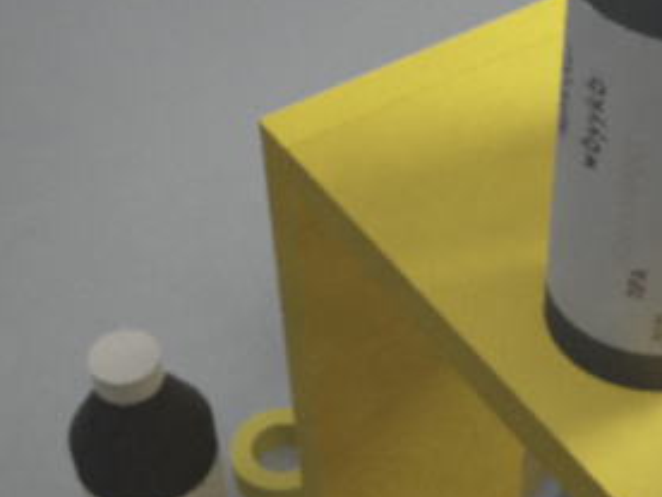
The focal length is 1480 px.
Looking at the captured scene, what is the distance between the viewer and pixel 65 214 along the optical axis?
912 mm

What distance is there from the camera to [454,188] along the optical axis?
454 mm

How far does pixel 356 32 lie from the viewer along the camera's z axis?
1031 mm

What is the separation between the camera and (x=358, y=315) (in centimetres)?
54.1

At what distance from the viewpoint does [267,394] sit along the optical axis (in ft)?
2.620

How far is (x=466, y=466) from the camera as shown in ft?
2.118

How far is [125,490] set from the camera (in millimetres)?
625

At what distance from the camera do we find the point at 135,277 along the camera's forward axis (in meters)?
0.870
